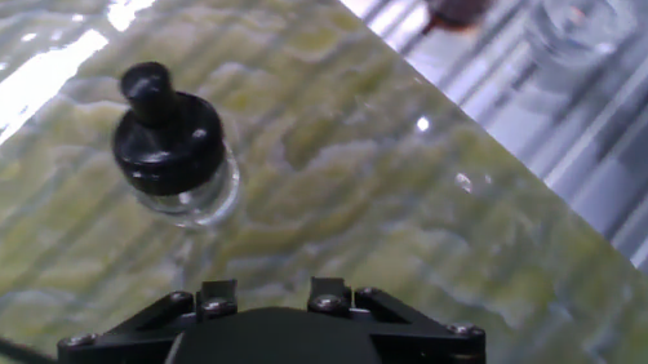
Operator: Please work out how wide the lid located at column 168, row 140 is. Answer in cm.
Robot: 5.9 centimetres
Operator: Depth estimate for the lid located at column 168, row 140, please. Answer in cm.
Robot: 31.9 centimetres
